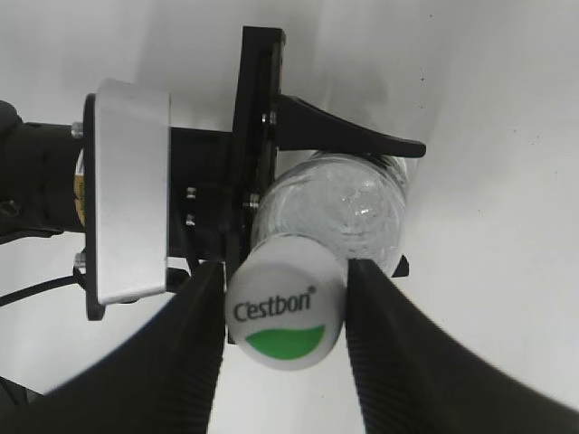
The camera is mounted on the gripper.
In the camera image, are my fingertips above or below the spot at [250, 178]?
below
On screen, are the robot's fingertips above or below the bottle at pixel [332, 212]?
below
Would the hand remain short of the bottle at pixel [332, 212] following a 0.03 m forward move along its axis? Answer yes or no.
yes
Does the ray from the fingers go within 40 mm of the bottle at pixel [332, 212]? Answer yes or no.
yes
